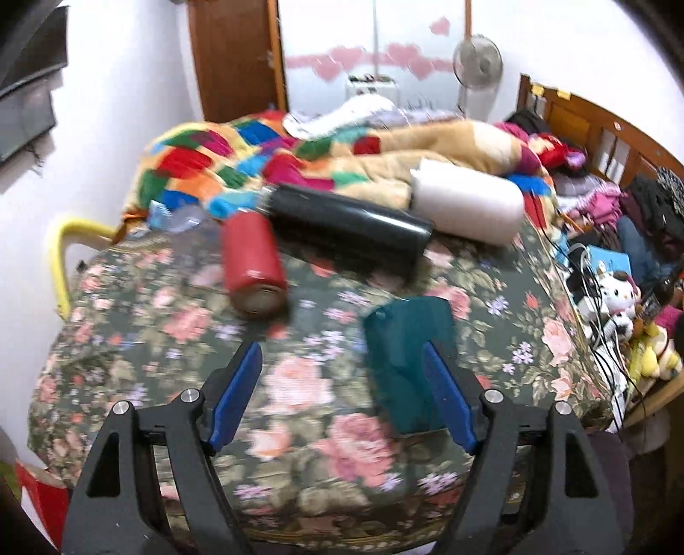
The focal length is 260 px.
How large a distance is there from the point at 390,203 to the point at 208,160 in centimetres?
53.2

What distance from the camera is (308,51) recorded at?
55.84 inches

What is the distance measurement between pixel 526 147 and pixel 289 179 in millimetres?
679

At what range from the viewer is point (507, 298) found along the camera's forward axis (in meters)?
0.25

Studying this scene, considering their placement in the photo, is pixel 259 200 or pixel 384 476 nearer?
pixel 384 476

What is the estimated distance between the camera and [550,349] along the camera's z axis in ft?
0.66

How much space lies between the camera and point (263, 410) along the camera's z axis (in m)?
0.19

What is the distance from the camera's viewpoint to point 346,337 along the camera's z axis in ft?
0.77

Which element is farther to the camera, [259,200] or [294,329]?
[259,200]

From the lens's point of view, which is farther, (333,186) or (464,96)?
(464,96)

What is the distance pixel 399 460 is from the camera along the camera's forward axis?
0.16 metres

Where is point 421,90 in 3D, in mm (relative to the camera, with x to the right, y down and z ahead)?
(639, -1493, 1670)

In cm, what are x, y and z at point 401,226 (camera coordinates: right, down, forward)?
(5.5, -4.5, 23.9)

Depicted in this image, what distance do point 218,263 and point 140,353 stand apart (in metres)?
0.15

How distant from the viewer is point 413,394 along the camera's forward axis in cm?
14.5

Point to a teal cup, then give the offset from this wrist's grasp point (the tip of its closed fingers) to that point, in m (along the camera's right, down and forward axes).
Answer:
(406, 361), offset (0.040, 0.019, 0.024)

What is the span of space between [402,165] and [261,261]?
503 millimetres

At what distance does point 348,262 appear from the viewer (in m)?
0.29
